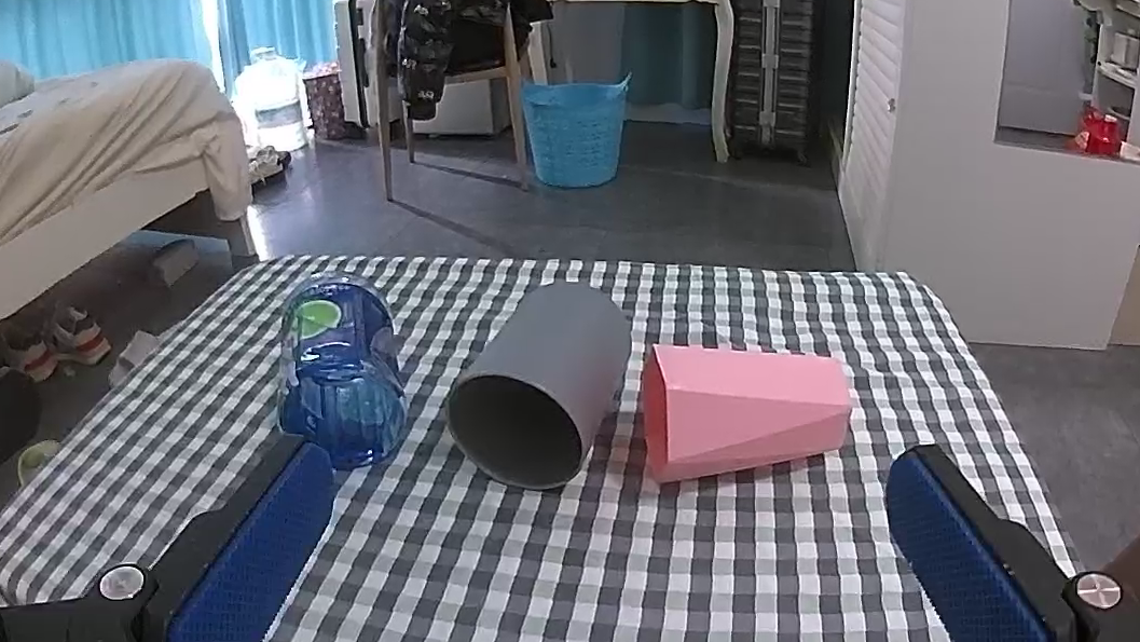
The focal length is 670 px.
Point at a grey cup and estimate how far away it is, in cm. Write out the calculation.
Position in the image: (526, 410)
Edge pixels: (493, 477), (586, 285)
Span in the image = √((586 - 493)² + (477 - 285)²) = 213 px
True span ≈ 11.4 cm
Distance = focal length · true span / span in the image = 670 · 11.4 / 213 = 35.9 cm
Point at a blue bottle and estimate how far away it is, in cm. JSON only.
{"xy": [341, 385], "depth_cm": 30.5}
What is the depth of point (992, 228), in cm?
116.0
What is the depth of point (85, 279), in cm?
152.3
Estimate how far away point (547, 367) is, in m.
0.298
